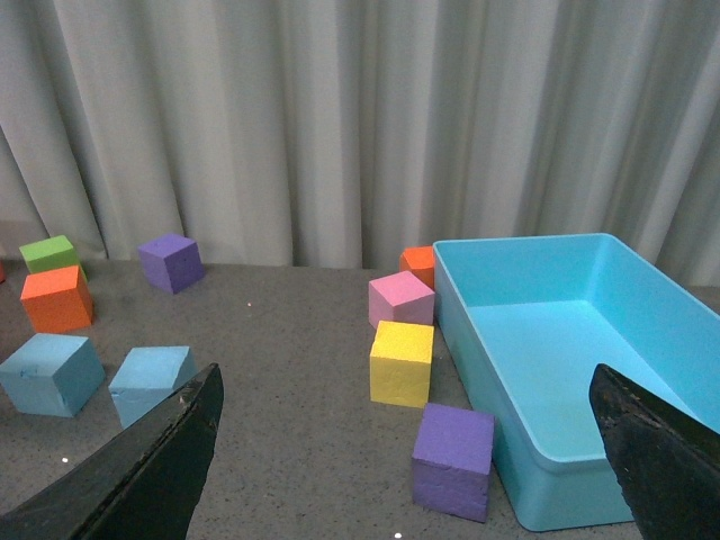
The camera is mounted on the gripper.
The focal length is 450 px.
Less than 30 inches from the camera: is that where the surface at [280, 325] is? yep
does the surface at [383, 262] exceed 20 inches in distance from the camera yep
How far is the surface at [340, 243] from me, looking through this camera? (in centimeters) 69.1
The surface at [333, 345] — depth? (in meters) 0.538
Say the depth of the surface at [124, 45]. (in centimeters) 55.1
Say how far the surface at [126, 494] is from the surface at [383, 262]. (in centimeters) 68.5
